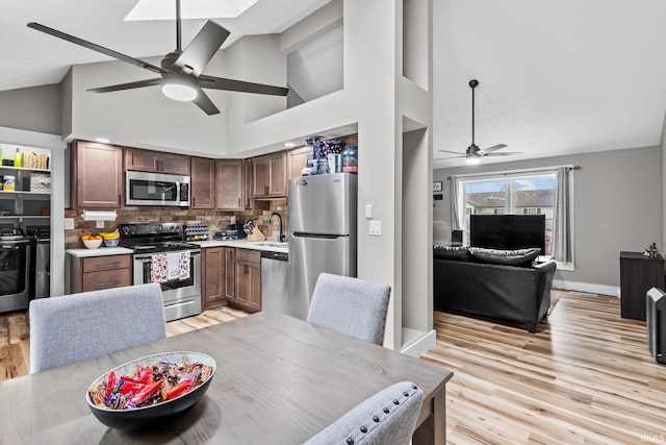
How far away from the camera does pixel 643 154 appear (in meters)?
4.96

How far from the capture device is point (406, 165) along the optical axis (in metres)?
3.24

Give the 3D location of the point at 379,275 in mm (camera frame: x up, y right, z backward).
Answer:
(-432, 377, -2760)

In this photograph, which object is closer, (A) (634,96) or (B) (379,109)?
(B) (379,109)

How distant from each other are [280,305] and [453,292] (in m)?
2.07

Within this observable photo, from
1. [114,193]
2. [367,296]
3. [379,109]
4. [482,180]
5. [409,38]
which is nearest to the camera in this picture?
[367,296]

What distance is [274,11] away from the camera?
3514 millimetres

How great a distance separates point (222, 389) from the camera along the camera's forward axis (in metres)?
1.02

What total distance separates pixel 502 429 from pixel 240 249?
10.7ft

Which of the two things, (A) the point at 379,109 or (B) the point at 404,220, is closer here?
(A) the point at 379,109

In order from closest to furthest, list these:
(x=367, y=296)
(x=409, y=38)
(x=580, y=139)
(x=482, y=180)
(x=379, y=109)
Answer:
(x=367, y=296) < (x=379, y=109) < (x=409, y=38) < (x=580, y=139) < (x=482, y=180)

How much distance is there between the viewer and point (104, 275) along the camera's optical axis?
11.5 ft

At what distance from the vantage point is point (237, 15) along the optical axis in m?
3.39

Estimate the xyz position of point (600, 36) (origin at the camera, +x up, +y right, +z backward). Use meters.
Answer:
(1.81, 2.62, -3.31)

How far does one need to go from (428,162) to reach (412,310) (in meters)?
1.39

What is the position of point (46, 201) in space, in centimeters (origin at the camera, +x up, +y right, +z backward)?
(29, -395, -467)

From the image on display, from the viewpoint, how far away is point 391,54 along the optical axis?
2674mm

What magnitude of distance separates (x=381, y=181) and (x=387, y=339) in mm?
1267

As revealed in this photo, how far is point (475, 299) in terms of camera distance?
3.93 metres

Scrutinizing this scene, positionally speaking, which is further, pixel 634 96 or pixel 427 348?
pixel 634 96

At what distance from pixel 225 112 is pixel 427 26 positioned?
9.06 feet

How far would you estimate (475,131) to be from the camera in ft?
17.3

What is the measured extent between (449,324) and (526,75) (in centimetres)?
304
